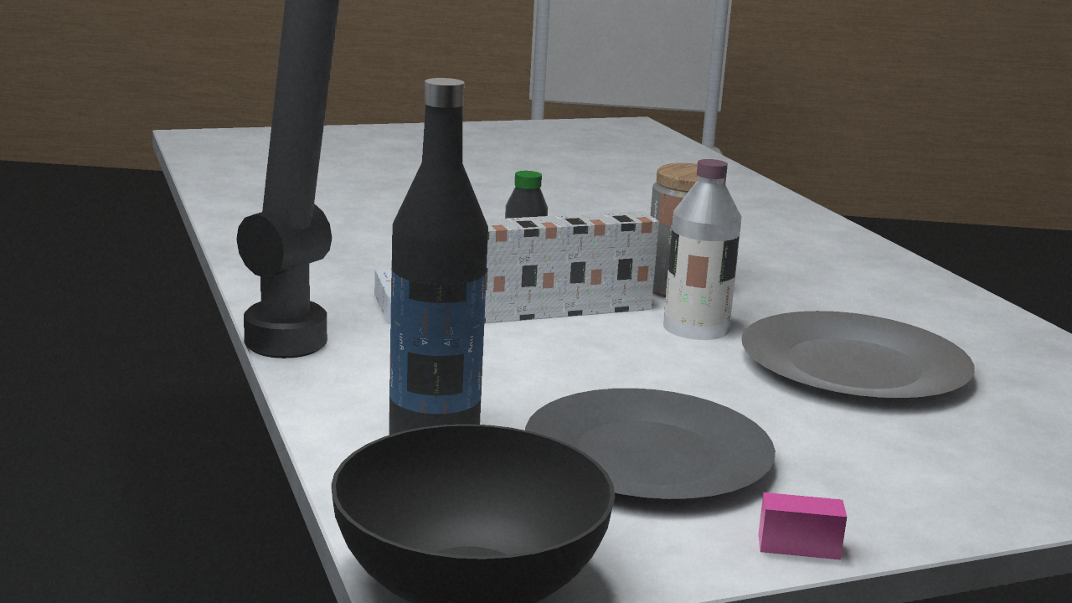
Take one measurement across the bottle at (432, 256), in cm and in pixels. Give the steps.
Actual size ≈ 7.4 cm
Endpoints: (392, 256), (487, 258)
Apparent size = √((487 − 392)² + (258 − 256)²) = 95 px
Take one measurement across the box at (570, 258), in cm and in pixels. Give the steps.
Actual size ≈ 10.7 cm
Endpoints: (568, 215), (573, 316)
Apparent size = √((573 − 568)² + (316 − 215)²) = 101 px
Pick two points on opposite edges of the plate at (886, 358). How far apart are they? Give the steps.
Actual size ≈ 22.3 cm
Endpoints: (742, 336), (973, 372)
Apparent size = √((973 − 742)² + (372 − 336)²) = 234 px
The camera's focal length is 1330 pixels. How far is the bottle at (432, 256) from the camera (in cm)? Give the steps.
Distance = focal length × actual size ÷ apparent size = 1330 × 7.4 ÷ 95 = 103.6 cm
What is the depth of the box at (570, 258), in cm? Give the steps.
Distance = focal length × actual size ÷ apparent size = 1330 × 10.7 ÷ 101 = 140.9 cm
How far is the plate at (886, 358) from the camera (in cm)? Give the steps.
Distance = focal length × actual size ÷ apparent size = 1330 × 22.3 ÷ 234 = 126.7 cm
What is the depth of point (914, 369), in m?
1.308
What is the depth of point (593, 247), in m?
1.390
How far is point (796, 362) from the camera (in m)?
1.311
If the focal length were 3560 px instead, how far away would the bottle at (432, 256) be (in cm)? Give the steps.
Distance = focal length × actual size ÷ apparent size = 3560 × 7.4 ÷ 95 = 277.3 cm
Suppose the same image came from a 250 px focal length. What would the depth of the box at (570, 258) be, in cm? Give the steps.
Distance = focal length × actual size ÷ apparent size = 250 × 10.7 ÷ 101 = 26.5 cm
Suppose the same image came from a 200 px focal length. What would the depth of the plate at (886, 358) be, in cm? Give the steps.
Distance = focal length × actual size ÷ apparent size = 200 × 22.3 ÷ 234 = 19.1 cm
